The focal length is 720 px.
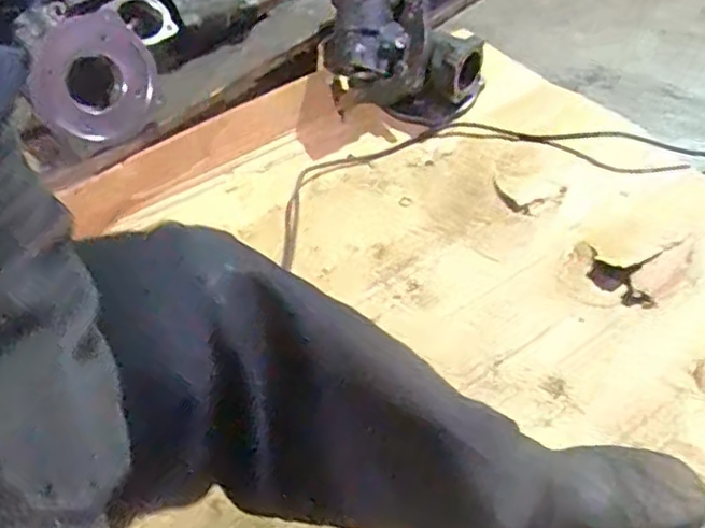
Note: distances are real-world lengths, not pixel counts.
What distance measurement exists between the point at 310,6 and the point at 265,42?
89mm

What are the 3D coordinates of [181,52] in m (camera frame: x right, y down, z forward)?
(-0.251, -0.311, 1.036)

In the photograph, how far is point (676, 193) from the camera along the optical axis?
909 mm

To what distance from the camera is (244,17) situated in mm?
1045

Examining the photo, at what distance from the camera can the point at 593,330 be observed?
31.99 inches

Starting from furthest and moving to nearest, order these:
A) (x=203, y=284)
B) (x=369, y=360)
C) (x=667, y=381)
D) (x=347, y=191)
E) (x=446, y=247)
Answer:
(x=347, y=191) > (x=446, y=247) > (x=667, y=381) > (x=369, y=360) > (x=203, y=284)

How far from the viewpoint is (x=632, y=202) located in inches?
36.17

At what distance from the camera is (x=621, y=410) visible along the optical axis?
29.64 inches

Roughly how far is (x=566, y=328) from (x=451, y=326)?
0.129 meters

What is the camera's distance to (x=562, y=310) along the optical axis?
84.2 cm

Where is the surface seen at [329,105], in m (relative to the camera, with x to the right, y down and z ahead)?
(-0.035, -0.242, 1.092)

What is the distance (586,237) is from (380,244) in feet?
0.830

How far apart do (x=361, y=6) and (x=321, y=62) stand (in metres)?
0.101

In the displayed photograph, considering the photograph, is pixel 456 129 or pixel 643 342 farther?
pixel 456 129

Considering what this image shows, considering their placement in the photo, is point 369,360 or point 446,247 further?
point 446,247

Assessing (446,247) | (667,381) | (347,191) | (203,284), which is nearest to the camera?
(203,284)

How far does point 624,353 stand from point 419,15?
1.893 ft

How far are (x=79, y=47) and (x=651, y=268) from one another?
29.57 inches

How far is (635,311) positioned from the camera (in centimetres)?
81.9

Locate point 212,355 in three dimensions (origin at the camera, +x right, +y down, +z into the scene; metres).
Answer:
(-0.072, 0.047, 0.364)

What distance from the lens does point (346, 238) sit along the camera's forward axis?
960 mm

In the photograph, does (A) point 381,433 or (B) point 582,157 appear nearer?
(A) point 381,433

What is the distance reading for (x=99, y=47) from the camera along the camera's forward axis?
899mm
